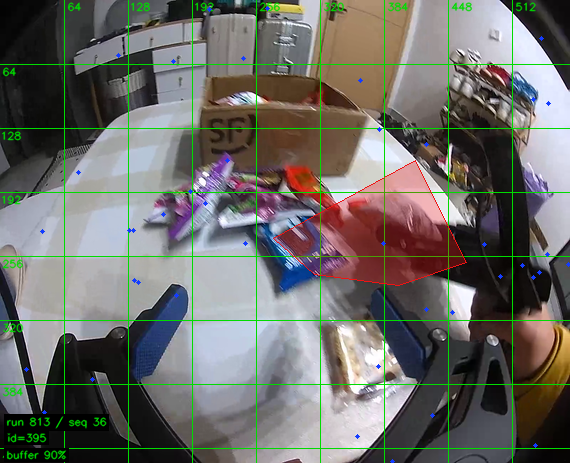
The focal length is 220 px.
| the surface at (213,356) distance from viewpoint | 15.5cm. |
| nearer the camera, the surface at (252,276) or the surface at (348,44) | The surface at (252,276). |
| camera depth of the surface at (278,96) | 37.4cm. |
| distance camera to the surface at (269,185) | 24.7cm. |
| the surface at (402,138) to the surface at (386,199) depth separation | 129.9cm. |
